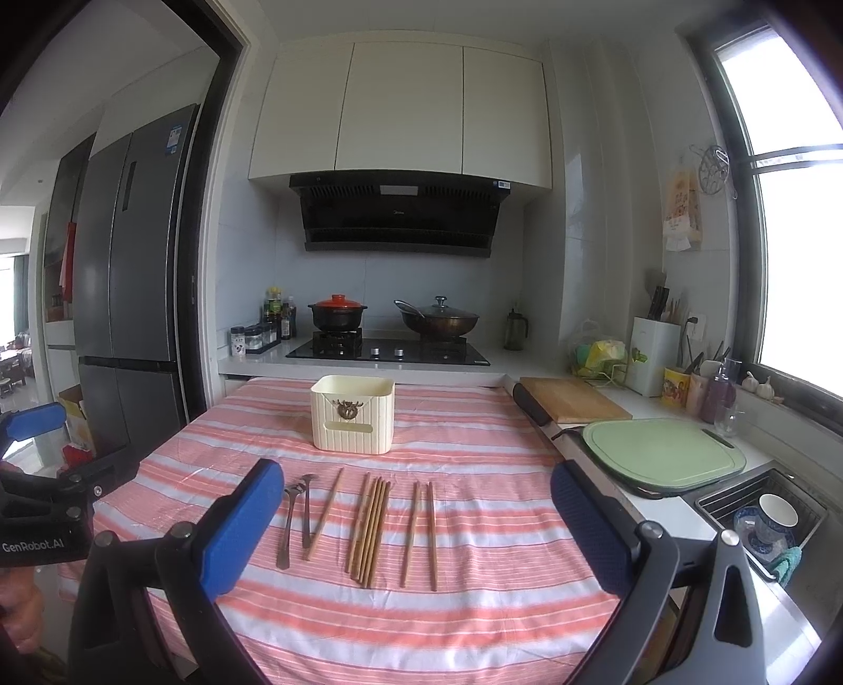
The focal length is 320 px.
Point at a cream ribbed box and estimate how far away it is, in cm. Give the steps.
Location: (352, 410)
Endpoints: (311, 413), (394, 415)
Span in the image = sqrt((394 - 311)^2 + (415 - 413)^2) = 83 px
Real span: about 16.4 cm
Distance = focal length * real span / span in the image = 320 * 16.4 / 83 = 63.2 cm
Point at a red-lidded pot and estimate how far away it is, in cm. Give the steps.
Location: (335, 315)
Endpoints: (312, 312), (362, 312)
Span in the image = 362 - 312 = 50 px
Real span: about 20.5 cm
Distance = focal length * real span / span in the image = 320 * 20.5 / 50 = 131.2 cm
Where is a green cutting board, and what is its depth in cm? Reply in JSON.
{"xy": [665, 455], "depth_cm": 47.0}
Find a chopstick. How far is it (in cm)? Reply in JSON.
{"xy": [337, 479], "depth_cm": 52.7}
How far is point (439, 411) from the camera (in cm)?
86.0
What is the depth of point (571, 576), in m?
0.314
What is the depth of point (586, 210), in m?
1.022
